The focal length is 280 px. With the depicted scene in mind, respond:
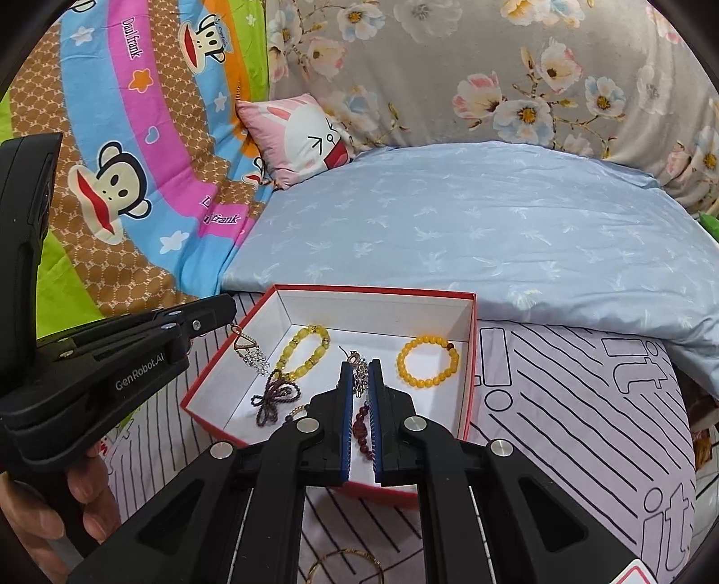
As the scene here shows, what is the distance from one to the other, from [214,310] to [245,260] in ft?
1.12

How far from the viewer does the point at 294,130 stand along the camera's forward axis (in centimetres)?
74.9

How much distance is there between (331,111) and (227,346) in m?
1.01

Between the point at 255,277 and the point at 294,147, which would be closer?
the point at 255,277

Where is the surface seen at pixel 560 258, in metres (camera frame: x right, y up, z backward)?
(0.272, 0.061, -0.307)

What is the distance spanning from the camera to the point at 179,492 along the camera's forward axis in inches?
1.67

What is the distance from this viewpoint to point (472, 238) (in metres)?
0.38

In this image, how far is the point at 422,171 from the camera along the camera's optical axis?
2.275ft

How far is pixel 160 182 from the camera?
443mm

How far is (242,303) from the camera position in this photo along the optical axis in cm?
41.6

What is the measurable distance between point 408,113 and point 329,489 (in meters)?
1.06

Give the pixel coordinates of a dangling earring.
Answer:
(251, 353)

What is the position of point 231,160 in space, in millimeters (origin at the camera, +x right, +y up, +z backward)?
(-359, 395, -643)

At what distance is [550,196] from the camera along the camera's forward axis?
18.84 inches

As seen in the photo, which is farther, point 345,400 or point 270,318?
point 270,318

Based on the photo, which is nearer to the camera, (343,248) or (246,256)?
(343,248)

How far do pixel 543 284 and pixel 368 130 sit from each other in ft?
3.02

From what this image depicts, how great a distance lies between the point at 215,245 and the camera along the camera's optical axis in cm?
47.3
